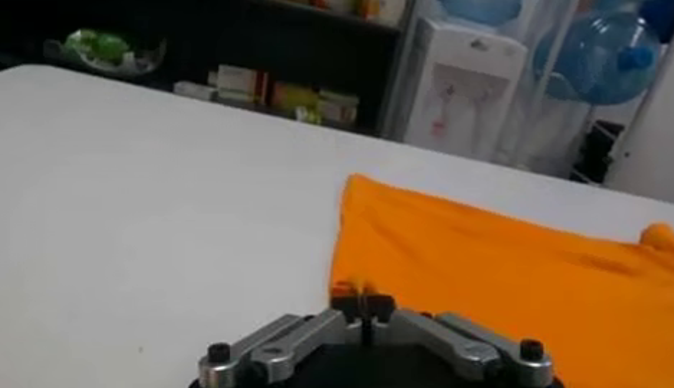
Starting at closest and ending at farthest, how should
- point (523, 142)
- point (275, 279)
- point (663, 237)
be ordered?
point (275, 279) → point (663, 237) → point (523, 142)

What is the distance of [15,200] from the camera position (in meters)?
0.34

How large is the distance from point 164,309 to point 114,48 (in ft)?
4.94

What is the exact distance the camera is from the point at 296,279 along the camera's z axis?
0.33m

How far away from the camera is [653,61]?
1.28 metres

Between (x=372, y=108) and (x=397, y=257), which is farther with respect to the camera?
(x=372, y=108)

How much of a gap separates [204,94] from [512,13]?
1.03 meters

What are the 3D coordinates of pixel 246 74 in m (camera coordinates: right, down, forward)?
(-0.324, -0.428, 1.691)

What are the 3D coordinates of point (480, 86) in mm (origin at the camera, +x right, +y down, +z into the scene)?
(438, -326, 1445)

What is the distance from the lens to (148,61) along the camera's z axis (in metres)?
1.69

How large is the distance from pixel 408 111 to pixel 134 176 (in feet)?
3.91

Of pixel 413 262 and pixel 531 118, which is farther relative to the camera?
pixel 531 118

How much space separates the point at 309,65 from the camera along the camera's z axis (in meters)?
1.77

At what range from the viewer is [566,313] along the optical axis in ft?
1.17

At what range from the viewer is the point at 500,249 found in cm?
42.5

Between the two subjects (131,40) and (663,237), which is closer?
(663,237)

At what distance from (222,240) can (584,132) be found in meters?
1.83

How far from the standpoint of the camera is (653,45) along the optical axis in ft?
4.44

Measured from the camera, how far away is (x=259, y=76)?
1703 mm

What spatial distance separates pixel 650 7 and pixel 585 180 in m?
0.62

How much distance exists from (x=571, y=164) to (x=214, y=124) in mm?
1708

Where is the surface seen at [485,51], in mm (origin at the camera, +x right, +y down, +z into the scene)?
(433, -418, 1385)

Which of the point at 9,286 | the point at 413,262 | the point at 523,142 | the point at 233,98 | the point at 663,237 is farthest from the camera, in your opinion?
the point at 523,142
